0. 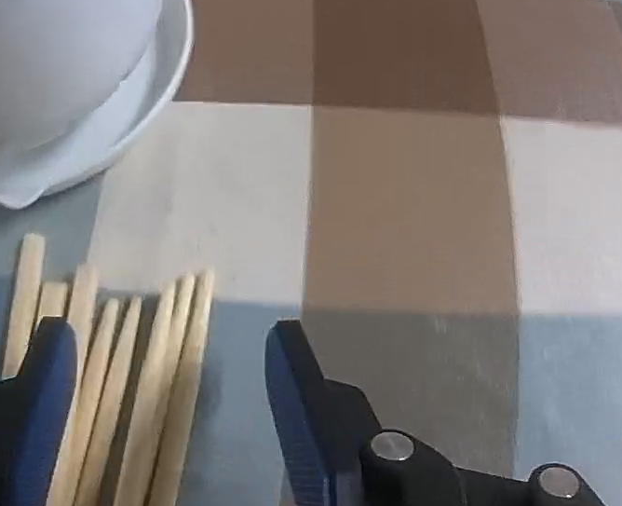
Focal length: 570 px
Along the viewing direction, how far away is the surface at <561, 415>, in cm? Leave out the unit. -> 14.9
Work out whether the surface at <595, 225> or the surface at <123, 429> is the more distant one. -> surface at <595, 225>
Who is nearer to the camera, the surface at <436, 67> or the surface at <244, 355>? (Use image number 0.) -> surface at <244, 355>
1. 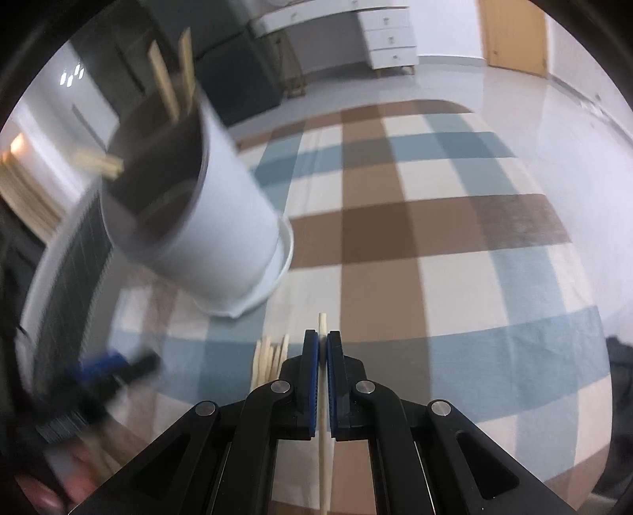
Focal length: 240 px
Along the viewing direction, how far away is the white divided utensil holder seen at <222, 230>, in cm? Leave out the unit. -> 13.7
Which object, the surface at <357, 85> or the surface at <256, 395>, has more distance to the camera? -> surface at <357, 85>
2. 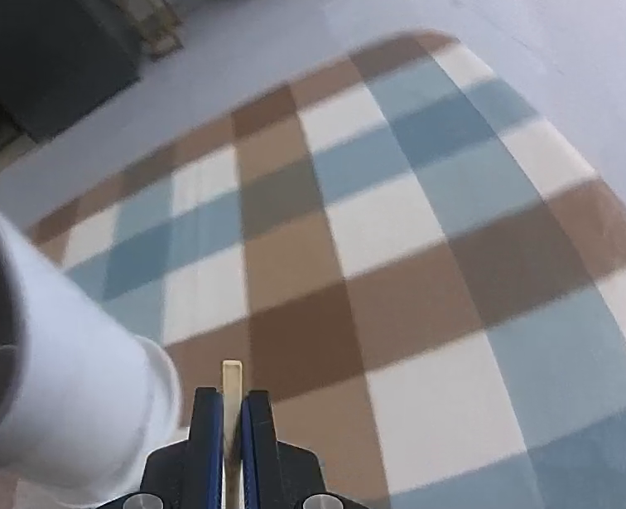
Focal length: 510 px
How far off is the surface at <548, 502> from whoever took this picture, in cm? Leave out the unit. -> 17.6
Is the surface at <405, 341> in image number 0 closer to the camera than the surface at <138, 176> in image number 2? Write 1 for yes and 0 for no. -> 1
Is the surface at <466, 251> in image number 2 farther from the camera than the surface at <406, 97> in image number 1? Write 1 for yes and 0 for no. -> 0
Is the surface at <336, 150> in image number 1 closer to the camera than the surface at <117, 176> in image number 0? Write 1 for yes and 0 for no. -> 0
